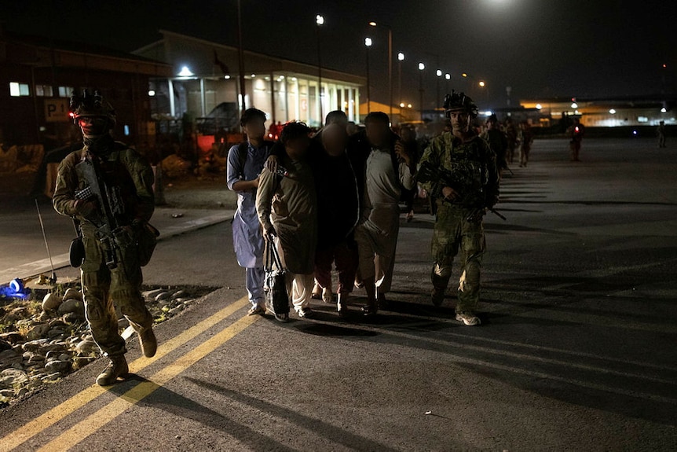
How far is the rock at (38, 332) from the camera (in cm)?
622.7
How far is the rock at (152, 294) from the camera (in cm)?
742.2
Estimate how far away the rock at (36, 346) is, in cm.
584.4
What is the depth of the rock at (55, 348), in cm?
577.3
